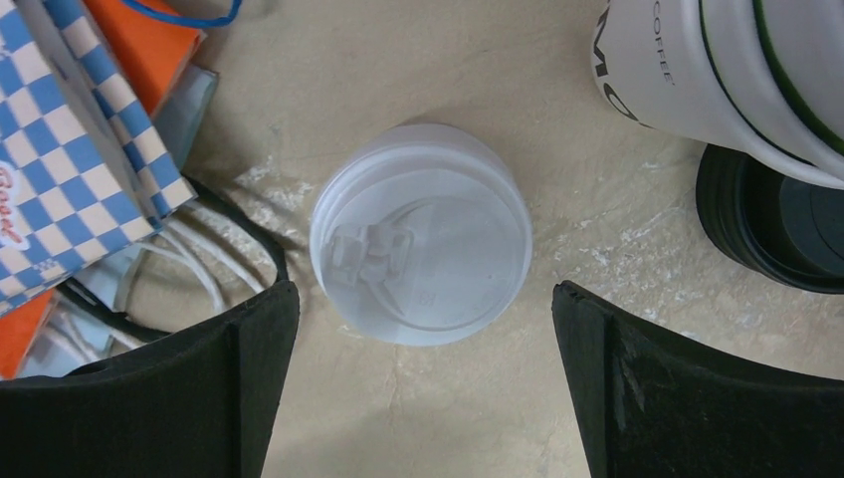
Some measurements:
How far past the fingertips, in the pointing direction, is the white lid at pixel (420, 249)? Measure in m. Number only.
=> 0.021
